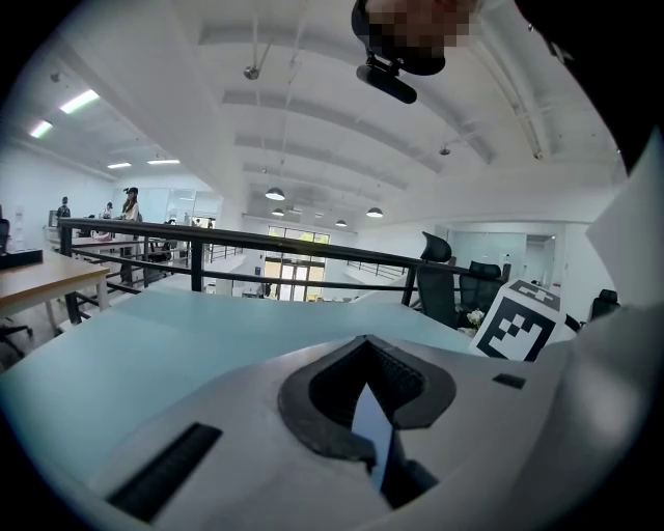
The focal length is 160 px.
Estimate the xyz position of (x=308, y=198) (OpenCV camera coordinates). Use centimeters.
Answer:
(-94.2, -264.8, 674.0)

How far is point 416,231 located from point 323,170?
4.00 metres

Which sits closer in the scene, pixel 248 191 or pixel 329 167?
pixel 329 167

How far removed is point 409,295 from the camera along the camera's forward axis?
3.730ft

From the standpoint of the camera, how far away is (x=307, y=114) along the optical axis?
8.600ft

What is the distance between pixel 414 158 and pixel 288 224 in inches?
218.71

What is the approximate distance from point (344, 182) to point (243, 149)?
150.11 inches

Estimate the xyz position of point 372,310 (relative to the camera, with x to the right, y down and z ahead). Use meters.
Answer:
(0.207, 0.256, 0.697)

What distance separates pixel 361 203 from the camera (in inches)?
273.15

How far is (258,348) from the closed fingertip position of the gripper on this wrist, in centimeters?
31.9

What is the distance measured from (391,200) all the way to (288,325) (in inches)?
271.35

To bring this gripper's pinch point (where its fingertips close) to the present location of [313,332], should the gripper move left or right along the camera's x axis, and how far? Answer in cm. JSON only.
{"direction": "left", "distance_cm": 5.6}

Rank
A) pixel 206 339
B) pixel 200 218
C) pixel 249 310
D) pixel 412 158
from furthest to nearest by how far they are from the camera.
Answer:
1. pixel 200 218
2. pixel 412 158
3. pixel 249 310
4. pixel 206 339

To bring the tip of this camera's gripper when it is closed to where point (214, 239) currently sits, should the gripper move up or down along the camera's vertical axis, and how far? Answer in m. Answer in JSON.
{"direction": "up", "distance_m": 0.148}

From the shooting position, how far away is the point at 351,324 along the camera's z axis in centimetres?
53.2

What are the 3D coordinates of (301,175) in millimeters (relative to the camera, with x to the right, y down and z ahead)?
(-1075, -3118, 5501)

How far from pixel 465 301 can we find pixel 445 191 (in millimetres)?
4284

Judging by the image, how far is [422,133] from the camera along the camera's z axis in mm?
2665

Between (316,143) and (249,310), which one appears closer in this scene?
(249,310)

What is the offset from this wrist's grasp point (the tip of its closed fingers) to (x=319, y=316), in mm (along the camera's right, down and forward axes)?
(-47, 175, 453)

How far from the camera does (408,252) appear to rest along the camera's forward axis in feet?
17.39

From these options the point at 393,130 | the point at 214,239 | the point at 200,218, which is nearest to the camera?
the point at 214,239

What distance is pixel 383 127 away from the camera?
2862 millimetres

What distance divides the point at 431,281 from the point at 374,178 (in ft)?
17.12

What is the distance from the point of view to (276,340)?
0.37 metres

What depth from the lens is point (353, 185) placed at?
5.90 m

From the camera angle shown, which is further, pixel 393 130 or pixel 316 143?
pixel 316 143
